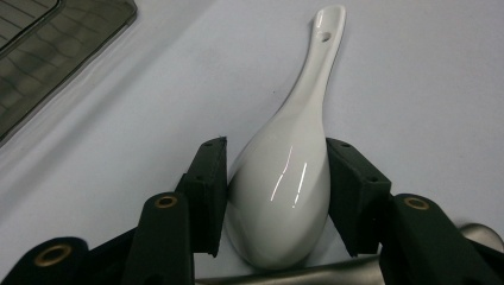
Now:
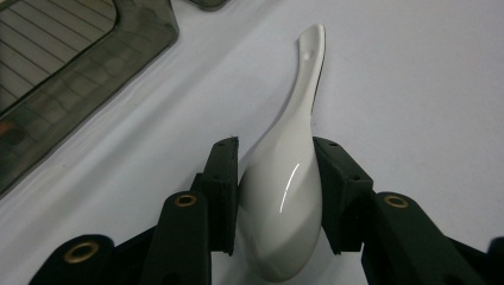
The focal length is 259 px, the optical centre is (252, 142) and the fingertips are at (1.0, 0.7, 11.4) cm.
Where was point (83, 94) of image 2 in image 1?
[39, 76]
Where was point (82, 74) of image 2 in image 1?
[34, 55]
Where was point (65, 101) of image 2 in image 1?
[19, 84]
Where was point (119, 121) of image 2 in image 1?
[80, 103]
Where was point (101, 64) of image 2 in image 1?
[54, 45]
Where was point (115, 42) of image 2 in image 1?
[65, 20]
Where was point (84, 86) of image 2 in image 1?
[40, 67]
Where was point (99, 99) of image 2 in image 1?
[55, 81]
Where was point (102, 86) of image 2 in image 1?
[59, 67]
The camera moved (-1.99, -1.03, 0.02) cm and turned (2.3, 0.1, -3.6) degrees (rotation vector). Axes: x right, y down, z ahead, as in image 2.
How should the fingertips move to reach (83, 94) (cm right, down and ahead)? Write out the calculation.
In image 1: (39, 76)
Lens distortion: small
Corrected for the turn = (39, 76) rotated by (-2.3, -0.1, 3.6) degrees = (45, 74)
Shift in x = 45 - 83 = -38 px
Pixels from centre = 45 - 252 = -207 px
Depth = (focal length * move right - pixels from centre * move ahead) / shift = (259 * (-1.99) - (-207) * 0.02) / (-38) = (-515.41 - (-4.14)) / (-38) = -511.27 / (-38) = 13.5 cm
Right of the camera = (x - centre x) * depth / focal length = (83 - 252) * 13.5 / 259 = -8.8 cm
Down from the camera = (y - centre y) * depth / focal length = (94 - 142) * 13.5 / 259 = -2.5 cm
Offset = (right, down, depth) - fingertips = (-8.8, -2.5, 13.5) - (1.0, 0.7, 11.4) = (-9.8, -3.2, 2.1) cm
If I closed now, would that point be between the fingertips? no
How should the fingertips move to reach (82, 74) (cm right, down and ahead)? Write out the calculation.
In image 1: (34, 55)
Lens distortion: small
Corrected for the turn = (34, 55) rotated by (-2.3, -0.1, 3.6) degrees = (42, 53)
Shift in x = 42 - 82 = -40 px
Pixels from centre = 42 - 252 = -210 px
Depth = (focal length * move right - pixels from centre * move ahead) / shift = (259 * (-1.99) - (-210) * 0.02) / (-40) = (-515.41 - (-4.2)) / (-40) = -511.21 / (-40) = 12.8 cm
Right of the camera = (x - centre x) * depth / focal length = (82 - 252) * 12.8 / 259 = -8.4 cm
Down from the camera = (y - centre y) * depth / focal length = (74 - 142) * 12.8 / 259 = -3.4 cm
Offset = (right, down, depth) - fingertips = (-8.4, -3.4, 12.8) - (1.0, 0.7, 11.4) = (-9.4, -4.1, 1.4) cm
If I closed now, would that point be between the fingertips? no
